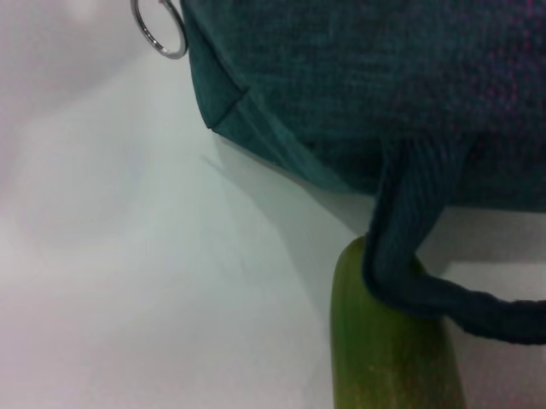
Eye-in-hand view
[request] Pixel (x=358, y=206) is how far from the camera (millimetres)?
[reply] Around 234 mm.
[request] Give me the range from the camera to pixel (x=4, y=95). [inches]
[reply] Pixel (x=4, y=95) sits about 9.8 in away.
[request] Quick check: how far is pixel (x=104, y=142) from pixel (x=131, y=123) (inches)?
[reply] My estimate is 0.6 in.
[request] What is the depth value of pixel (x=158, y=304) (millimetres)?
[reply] I'd say 212 mm.
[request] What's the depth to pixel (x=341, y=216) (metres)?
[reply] It's 0.232 m away.
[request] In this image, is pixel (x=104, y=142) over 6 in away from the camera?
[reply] Yes
